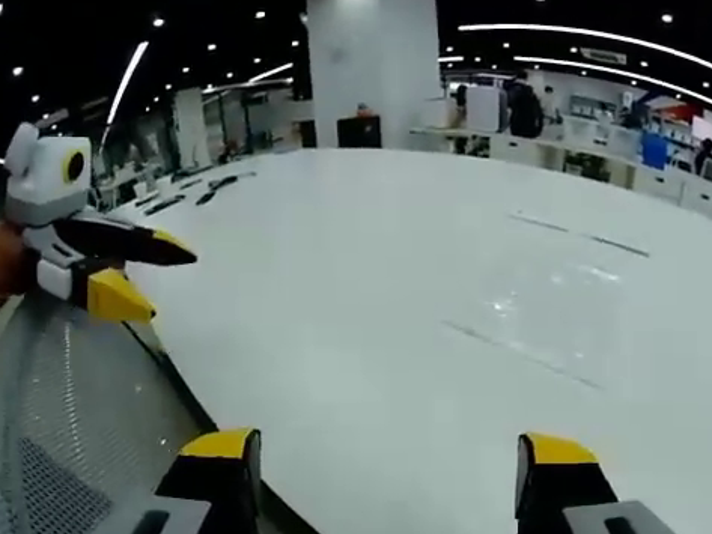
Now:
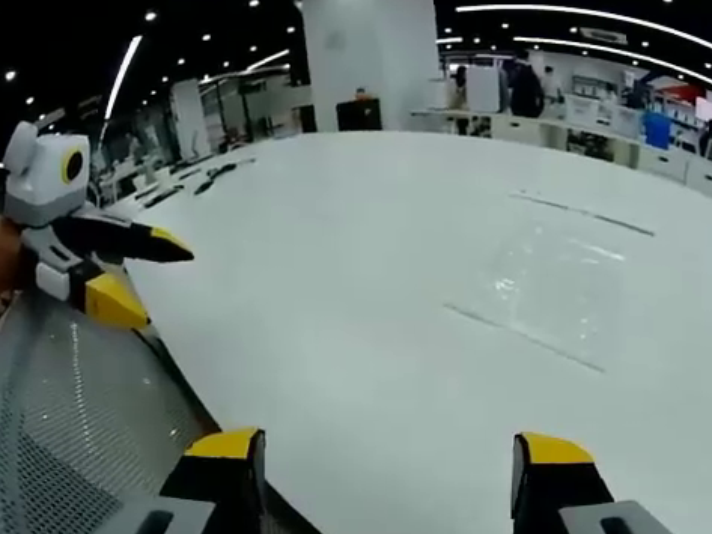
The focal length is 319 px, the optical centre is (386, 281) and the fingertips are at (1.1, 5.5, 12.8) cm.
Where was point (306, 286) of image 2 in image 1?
[308, 299]
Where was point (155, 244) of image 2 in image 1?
[158, 246]
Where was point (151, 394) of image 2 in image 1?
[149, 399]
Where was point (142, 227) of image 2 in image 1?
[144, 230]
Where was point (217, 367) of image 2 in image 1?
[219, 375]
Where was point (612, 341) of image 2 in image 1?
[608, 359]
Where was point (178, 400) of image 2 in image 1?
[177, 405]
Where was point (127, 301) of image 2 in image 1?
[131, 294]
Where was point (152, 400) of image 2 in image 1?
[151, 405]
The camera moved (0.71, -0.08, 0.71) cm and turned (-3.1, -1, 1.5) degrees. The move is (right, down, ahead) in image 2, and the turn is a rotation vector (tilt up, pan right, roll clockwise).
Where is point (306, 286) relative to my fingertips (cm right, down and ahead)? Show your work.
In image 1: (308, 299)
Lens distortion: small
With the camera's turn undone = (308, 299) rotated by (3.1, 1, -1.5) degrees = (314, 284)
Disparity in x = 314 - 306 = 8 px, too small to triangulate
Depth by eye ~ 35.3 cm
Right of the camera ~ -9.0 cm
Down from the camera ~ 0.5 cm
Offset = (right, down, depth) - fingertips = (-9.0, 0.5, 35.3) - (1.1, 5.5, 12.8) = (-10.1, -5.0, 22.5) cm
Between the fingers? no
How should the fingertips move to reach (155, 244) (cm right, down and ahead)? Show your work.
In image 1: (158, 246)
Lens distortion: too large to triangulate
Depth by eye ~ 22.5 cm
Right of the camera ~ -20.2 cm
Down from the camera ~ -3.3 cm
Offset = (right, down, depth) - fingertips = (-20.2, -3.3, 22.5) - (1.1, 5.5, 12.8) = (-21.3, -8.8, 9.7) cm
Between the fingers? no
